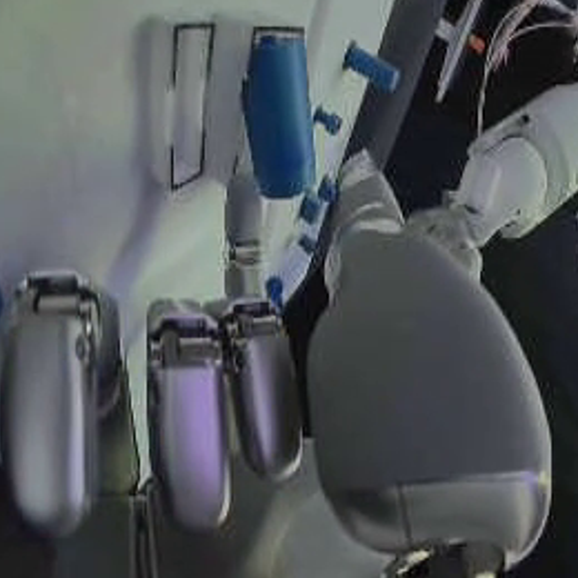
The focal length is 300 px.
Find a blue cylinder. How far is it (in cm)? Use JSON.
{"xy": [278, 112], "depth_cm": 12.5}
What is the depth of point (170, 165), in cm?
11.7
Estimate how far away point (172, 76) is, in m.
0.094
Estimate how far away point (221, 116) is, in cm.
12.5
